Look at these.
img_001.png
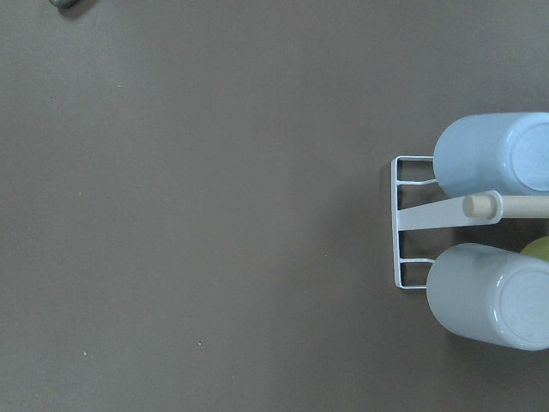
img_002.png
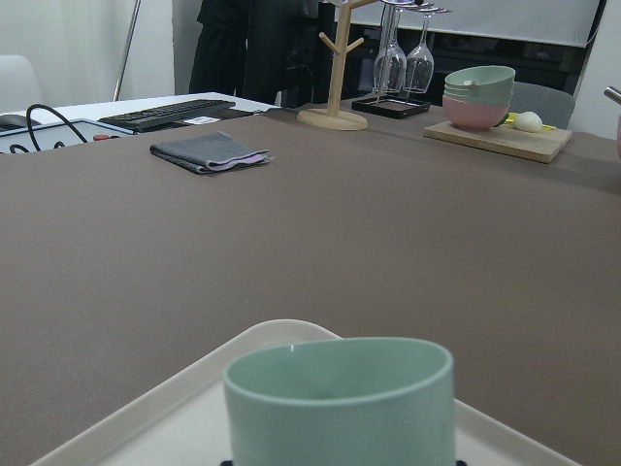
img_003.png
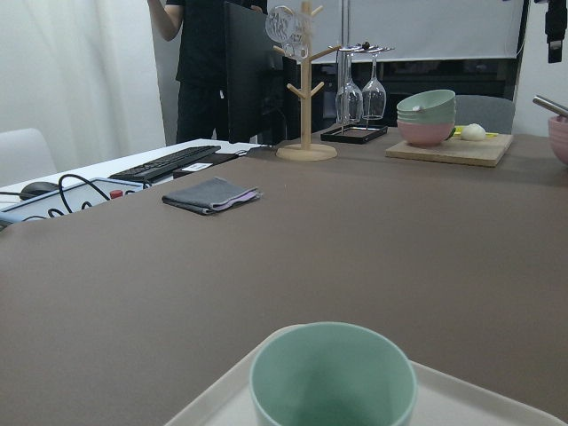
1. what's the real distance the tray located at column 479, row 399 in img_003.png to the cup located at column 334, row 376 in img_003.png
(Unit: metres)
0.104
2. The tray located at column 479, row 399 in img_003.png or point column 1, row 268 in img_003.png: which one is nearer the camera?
tray located at column 479, row 399 in img_003.png
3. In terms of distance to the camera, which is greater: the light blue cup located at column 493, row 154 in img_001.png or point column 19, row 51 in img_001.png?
point column 19, row 51 in img_001.png
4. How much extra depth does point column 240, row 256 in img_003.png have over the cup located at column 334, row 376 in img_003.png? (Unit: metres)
0.241
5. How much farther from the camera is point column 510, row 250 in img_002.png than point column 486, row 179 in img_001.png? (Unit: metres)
0.159
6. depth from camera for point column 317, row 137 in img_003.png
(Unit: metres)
1.227
